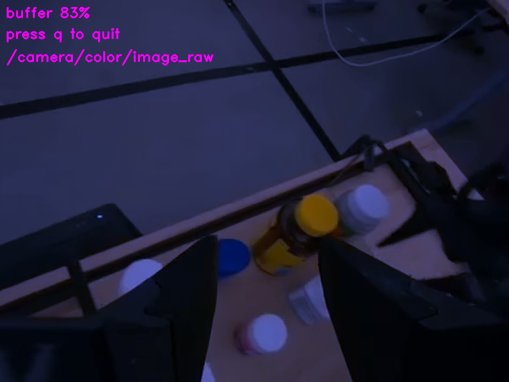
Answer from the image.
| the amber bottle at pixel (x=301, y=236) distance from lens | 389 millimeters |
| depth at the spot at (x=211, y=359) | 398 millimeters |
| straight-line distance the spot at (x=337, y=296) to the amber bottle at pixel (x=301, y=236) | 301 millimeters |
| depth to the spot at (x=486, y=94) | 2037 millimeters |
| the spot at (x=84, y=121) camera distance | 1481 millimeters |
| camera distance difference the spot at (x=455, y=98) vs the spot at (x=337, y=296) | 2541 millimeters |
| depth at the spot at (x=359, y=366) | 80 millimeters |
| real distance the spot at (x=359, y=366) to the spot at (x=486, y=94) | 2435 millimeters |
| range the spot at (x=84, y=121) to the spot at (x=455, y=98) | 2567 millimeters |
